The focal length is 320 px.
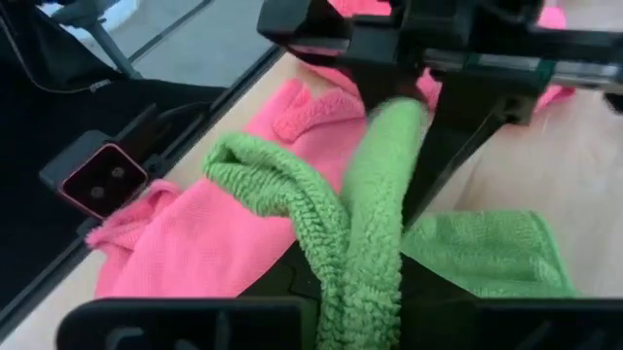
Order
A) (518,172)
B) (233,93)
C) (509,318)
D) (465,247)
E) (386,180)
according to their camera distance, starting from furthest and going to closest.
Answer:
(233,93) → (518,172) → (465,247) → (386,180) → (509,318)

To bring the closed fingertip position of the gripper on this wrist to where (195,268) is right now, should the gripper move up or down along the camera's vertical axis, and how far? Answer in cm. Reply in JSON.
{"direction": "down", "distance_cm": 3.3}

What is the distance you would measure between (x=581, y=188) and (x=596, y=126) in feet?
0.167

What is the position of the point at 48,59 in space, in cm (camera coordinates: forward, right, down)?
(66.4, -55.2, -24.9)

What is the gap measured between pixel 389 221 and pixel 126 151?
0.654 ft

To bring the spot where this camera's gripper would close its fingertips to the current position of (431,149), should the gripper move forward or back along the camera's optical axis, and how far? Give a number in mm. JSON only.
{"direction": "forward", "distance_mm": 20}

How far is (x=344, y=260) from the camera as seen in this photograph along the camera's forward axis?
0.247ft

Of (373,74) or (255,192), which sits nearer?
(255,192)

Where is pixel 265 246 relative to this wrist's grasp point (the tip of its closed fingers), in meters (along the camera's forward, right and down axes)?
(0.067, -0.035, 0.020)

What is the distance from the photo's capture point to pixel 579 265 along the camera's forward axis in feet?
0.525

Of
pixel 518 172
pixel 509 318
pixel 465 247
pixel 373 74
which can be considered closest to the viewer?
pixel 509 318

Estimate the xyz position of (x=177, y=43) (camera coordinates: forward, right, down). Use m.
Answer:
(1.844, -0.767, -0.784)

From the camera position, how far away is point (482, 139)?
0.128 m

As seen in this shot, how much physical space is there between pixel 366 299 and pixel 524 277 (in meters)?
0.119

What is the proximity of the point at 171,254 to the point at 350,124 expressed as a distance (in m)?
0.130

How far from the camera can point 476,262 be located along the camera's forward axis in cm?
15.2

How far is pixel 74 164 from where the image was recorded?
0.193m

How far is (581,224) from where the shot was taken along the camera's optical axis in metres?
0.171

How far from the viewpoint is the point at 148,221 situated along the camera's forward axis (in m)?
0.203

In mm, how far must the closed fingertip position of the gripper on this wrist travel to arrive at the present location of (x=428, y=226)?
80

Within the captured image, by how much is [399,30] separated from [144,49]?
2.104 metres

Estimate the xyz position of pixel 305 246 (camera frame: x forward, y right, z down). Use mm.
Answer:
(81, -1, 18)

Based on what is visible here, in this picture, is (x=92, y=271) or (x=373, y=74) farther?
(x=92, y=271)

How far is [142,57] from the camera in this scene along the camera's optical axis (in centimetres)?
180.0

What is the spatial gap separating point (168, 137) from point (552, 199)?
267 mm

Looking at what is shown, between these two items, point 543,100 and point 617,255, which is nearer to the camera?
point 617,255

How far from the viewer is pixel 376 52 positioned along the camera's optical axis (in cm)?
12.9
